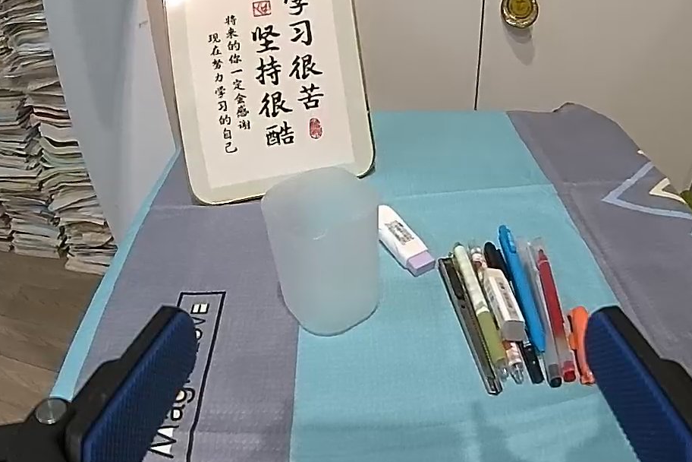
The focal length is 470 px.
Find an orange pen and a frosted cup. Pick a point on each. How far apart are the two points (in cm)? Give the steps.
Orange pen: pixel (573, 318), depth ≈ 32.1 cm
Frosted cup: pixel (319, 214), depth ≈ 31.9 cm
Offset in the image plane ≈ 20.2 cm
Depth offset = 32.1 - 31.9 = 0.2 cm
Distance = √(offset in the image plane² + depth offset²) = √(20.2² + 0.2²) = 20.2 cm
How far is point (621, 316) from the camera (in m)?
0.10
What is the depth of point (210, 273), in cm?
36.3
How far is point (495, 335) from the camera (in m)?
0.31
